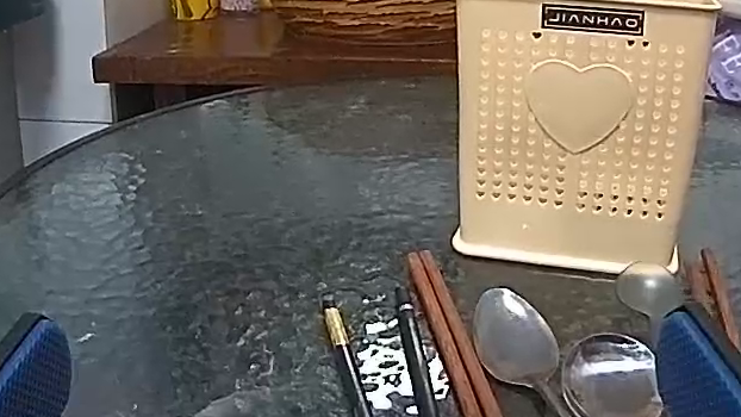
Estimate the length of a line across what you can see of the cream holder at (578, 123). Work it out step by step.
Actual size ≈ 13.1 cm
Edges: (460, 119), (698, 132)
Size in the image = sqrt((698 - 460)^2 + (132 - 119)^2) = 238 px
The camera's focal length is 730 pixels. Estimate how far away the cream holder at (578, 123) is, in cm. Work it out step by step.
Distance = focal length * actual size / size in the image = 730 * 13.1 / 238 = 40.2 cm
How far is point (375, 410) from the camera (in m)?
0.288
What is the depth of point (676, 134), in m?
0.362
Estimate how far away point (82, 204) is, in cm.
49.1
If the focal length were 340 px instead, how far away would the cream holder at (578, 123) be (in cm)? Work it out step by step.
Distance = focal length * actual size / size in the image = 340 * 13.1 / 238 = 18.7 cm
